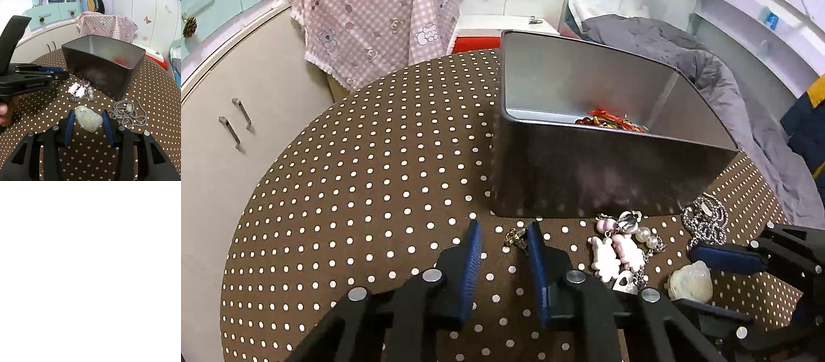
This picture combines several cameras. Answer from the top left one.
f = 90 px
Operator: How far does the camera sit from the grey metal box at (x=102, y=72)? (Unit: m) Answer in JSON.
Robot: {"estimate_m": 0.121}
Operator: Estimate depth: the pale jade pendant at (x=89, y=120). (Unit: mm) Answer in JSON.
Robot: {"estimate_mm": 109}
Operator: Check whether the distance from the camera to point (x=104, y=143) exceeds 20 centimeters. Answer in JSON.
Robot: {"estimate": false}
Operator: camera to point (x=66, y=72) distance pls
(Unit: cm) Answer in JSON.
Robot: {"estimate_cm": 17.3}
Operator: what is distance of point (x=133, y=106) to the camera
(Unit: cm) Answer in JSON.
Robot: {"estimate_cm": 12.2}
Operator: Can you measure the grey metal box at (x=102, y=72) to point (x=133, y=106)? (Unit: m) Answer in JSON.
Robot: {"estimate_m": 0.072}
